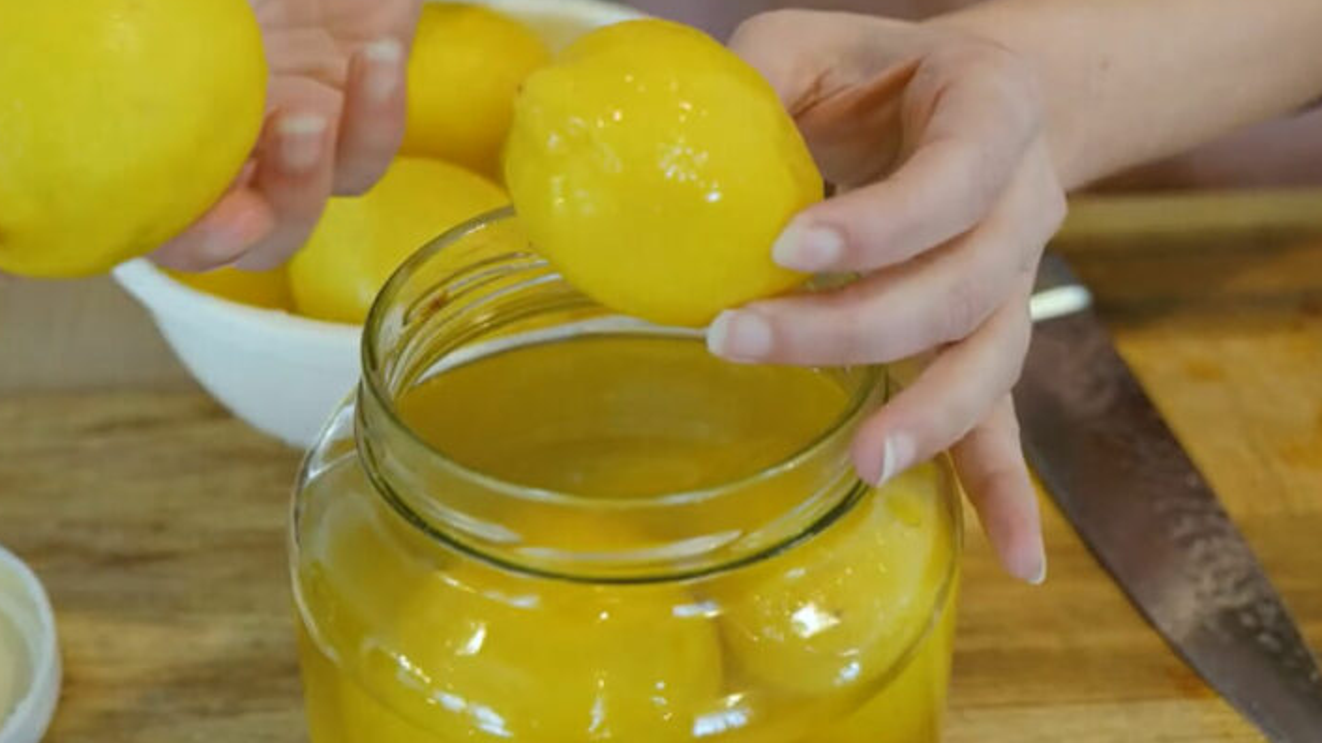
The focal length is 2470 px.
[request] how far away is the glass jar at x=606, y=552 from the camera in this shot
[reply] Around 49.6 cm
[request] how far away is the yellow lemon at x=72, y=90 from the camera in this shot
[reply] Around 49.4 cm
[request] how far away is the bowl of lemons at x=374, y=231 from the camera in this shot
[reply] Around 64.6 cm
